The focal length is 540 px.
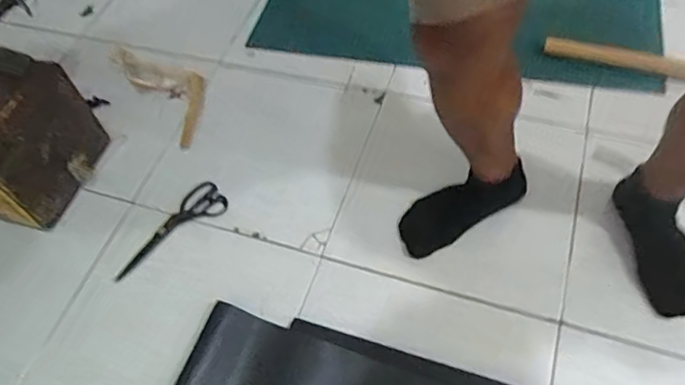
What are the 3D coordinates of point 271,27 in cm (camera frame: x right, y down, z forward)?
(-17.4, -40.4, 130.6)

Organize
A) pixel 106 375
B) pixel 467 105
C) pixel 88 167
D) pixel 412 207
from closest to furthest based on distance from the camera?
pixel 467 105
pixel 106 375
pixel 412 207
pixel 88 167

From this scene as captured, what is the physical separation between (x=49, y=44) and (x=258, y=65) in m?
0.523

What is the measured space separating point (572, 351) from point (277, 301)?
0.473 meters

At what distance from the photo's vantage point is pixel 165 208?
1007 millimetres

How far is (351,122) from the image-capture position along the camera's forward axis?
3.615 feet

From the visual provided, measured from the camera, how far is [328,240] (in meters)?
0.955

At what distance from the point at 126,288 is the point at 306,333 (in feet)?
1.080

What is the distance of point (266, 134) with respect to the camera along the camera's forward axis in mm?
1101

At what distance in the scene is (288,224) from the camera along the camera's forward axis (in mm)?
977

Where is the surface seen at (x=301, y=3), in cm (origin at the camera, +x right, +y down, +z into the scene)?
(-10.3, -46.9, 133.0)

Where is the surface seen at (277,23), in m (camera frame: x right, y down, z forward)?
(-0.160, -0.414, 1.311)

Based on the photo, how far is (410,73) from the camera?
3.716ft

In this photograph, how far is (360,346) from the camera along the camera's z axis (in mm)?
840

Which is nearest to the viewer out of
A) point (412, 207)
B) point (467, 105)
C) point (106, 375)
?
point (467, 105)

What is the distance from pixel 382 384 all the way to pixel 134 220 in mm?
543

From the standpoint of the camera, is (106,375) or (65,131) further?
(65,131)

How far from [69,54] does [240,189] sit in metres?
0.659

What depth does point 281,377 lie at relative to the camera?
79.8 cm

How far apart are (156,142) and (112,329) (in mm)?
411

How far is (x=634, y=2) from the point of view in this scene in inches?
46.06

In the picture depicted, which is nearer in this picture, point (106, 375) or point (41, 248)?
point (106, 375)

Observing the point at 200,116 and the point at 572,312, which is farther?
the point at 200,116
